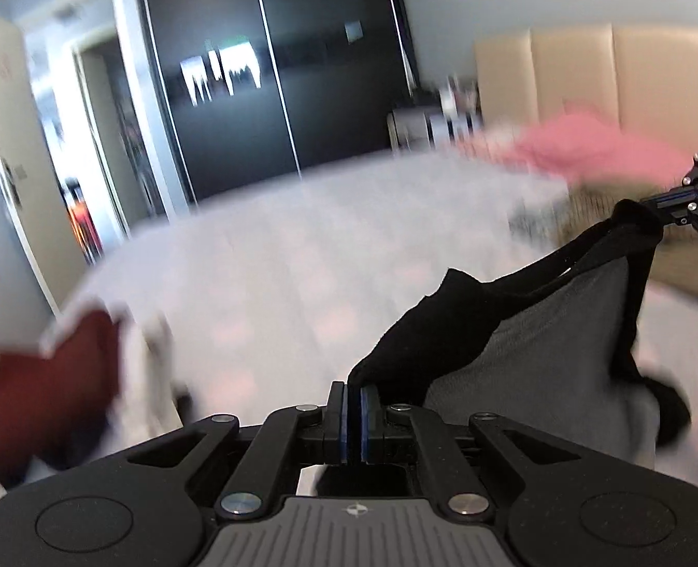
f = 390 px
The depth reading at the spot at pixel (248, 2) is two hundred centimetres.
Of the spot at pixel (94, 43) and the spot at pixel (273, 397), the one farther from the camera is the spot at pixel (94, 43).
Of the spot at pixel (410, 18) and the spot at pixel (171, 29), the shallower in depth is the spot at pixel (171, 29).
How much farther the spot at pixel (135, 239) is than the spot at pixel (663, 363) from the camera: one hundred seven centimetres.
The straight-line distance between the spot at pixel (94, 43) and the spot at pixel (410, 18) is two hundred eighty-five centimetres.
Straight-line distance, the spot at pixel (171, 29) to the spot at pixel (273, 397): two hundred fifty-seven centimetres.
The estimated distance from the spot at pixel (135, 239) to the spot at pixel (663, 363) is one hundred sixty-nine centimetres.
